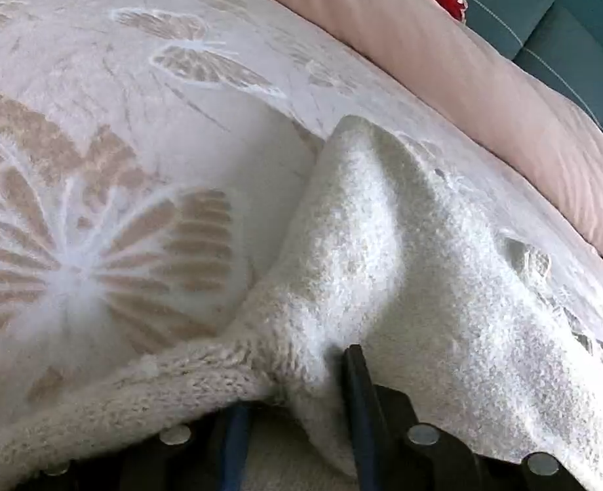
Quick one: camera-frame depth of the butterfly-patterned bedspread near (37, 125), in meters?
Roughly 0.116 meters from the viewpoint.
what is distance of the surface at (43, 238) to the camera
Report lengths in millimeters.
Close to 92 millimeters.
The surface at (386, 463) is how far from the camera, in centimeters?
I'd estimate 7.0 centimeters.
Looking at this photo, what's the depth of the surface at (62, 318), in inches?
Around 3.2 inches.
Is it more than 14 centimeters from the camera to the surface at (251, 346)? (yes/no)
no
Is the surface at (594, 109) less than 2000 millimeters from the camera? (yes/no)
yes
